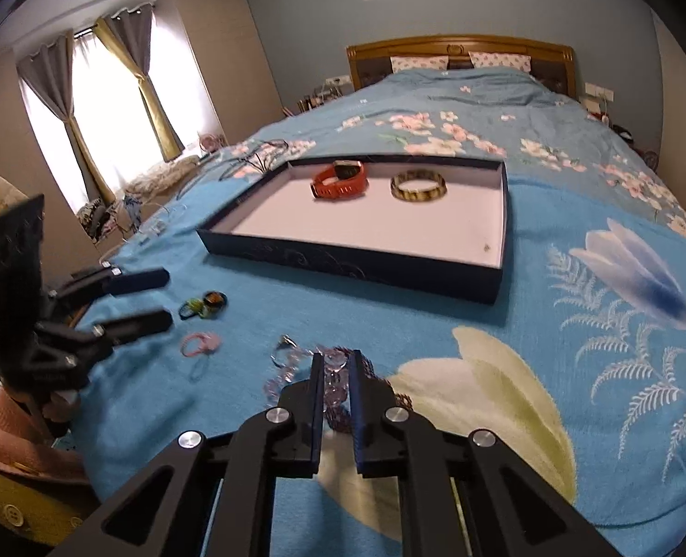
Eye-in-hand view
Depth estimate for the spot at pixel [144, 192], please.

Around 1.721 m.

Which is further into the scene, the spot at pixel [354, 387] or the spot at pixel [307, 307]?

The spot at pixel [307, 307].

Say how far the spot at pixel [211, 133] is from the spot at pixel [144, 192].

Around 0.890 m.

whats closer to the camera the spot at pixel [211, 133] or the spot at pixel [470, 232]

The spot at pixel [470, 232].

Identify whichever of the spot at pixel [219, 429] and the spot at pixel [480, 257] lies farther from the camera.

The spot at pixel [480, 257].

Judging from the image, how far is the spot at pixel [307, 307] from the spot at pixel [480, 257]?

Around 0.136 m.

